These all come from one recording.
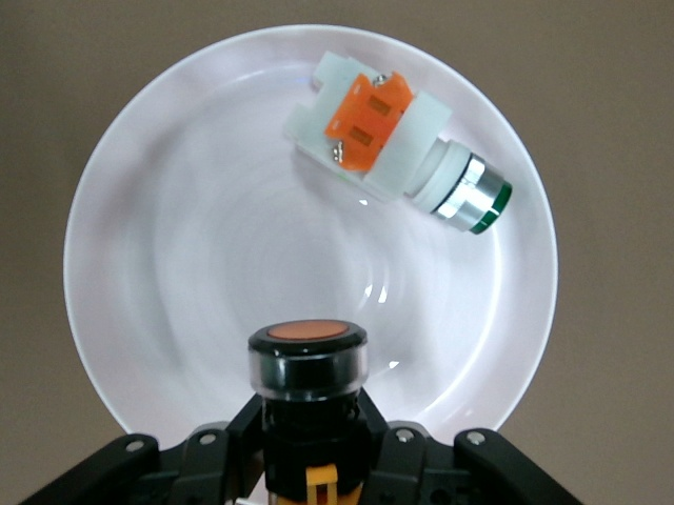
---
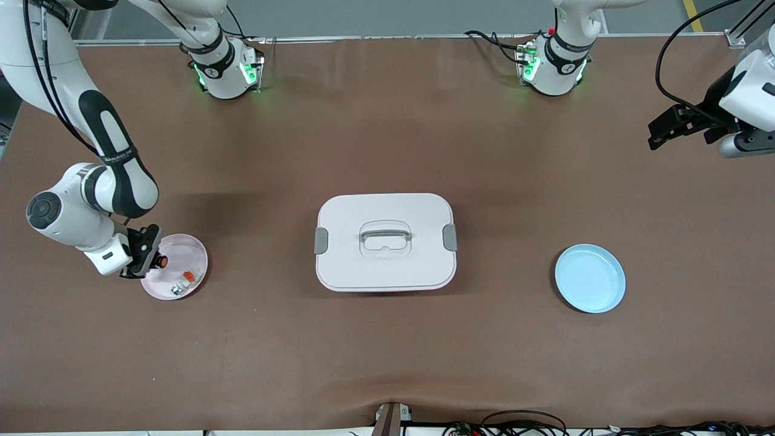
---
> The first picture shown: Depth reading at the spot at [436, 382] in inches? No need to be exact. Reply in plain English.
It's about 7 inches away.
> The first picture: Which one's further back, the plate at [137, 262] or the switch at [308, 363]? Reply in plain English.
The plate.
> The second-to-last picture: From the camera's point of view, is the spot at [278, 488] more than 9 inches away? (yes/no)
No.
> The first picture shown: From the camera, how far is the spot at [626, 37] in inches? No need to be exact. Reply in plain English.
Somewhere near 7 inches.
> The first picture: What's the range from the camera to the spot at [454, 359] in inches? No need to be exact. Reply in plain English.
7 inches.
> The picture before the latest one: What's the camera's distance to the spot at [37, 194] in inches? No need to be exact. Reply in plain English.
6 inches from the camera.
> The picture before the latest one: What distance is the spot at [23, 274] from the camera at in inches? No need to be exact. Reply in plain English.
Looks like 7 inches.
